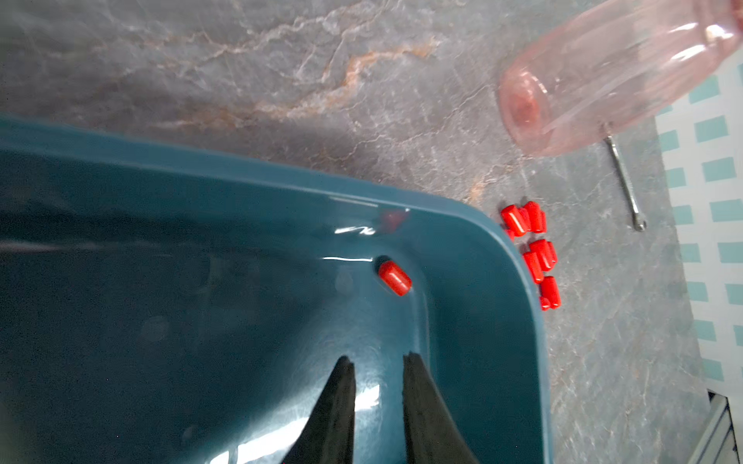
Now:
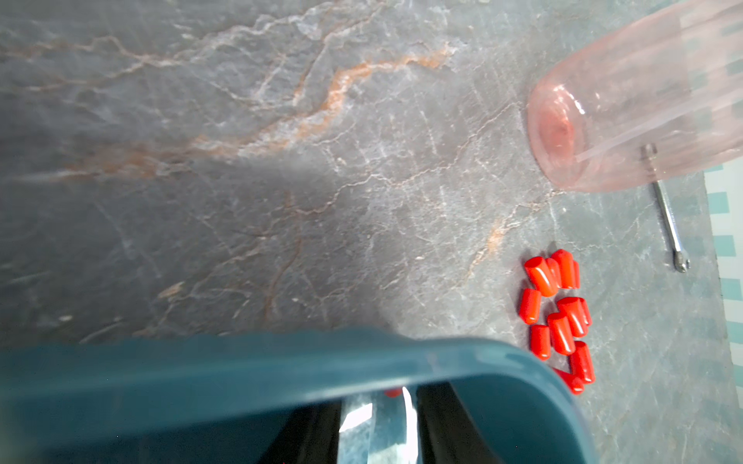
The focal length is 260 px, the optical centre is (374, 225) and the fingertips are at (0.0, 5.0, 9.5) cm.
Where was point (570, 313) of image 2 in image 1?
[539, 250]
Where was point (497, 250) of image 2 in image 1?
[478, 199]
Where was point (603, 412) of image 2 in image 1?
[571, 337]
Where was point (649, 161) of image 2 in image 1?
[603, 127]
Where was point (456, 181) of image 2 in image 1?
[444, 144]
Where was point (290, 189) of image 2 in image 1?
[322, 142]
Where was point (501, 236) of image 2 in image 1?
[481, 188]
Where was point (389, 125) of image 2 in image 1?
[391, 98]
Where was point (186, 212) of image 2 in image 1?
[255, 154]
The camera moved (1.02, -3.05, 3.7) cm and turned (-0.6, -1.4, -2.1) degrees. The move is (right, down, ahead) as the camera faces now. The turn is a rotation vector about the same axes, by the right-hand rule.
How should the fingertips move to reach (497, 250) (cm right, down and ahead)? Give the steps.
In image 1: (478, 199)
Lens distortion: small
Without the rotation = (478, 199) rotated by (0.6, 1.4, 2.1) degrees = (487, 200)
Disparity in y = 200 - 250 = -50 px
Pixels from centre = 200 - 225 = -25 px
Depth = (focal length · move down - pixels from centre · move ahead) / disparity = (260 · (-3.05) - (-25) · 3.7) / (-50) = (-793 - (-92.5)) / (-50) = -700.5 / (-50) = 14.0 cm
Right of the camera = (x - centre x) · depth / focal length = (497 - 374) · 14.0 / 260 = 6.6 cm
Down from the camera = (y - centre y) · depth / focal length = (250 - 225) · 14.0 / 260 = 1.3 cm
From the fingertips = (right, down, depth) - fingertips = (6.6, 1.3, 14.0) - (0.0, 5.0, 9.5) = (6.6, -3.7, 4.5) cm
Between the fingers? no
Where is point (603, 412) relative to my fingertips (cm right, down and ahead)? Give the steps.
In image 1: (571, 337)
Lens distortion: small
Without the rotation = (571, 337) rotated by (0.6, 1.4, 2.1) degrees = (576, 343)
Disparity in y = 343 - 412 = -69 px
Pixels from centre = 343 - 225 = 118 px
Depth = (focal length · move down - pixels from centre · move ahead) / disparity = (260 · (-3.05) - 118 · 3.7) / (-69) = (-793 - 436.6) / (-69) = -1229.6 / (-69) = 17.8 cm
Right of the camera ≈ 15.8 cm
Down from the camera ≈ 12.1 cm
From the fingertips = (right, down, depth) - fingertips = (15.8, 12.1, 17.8) - (0.0, 5.0, 9.5) = (15.8, 7.1, 8.3) cm
Between the fingers? no
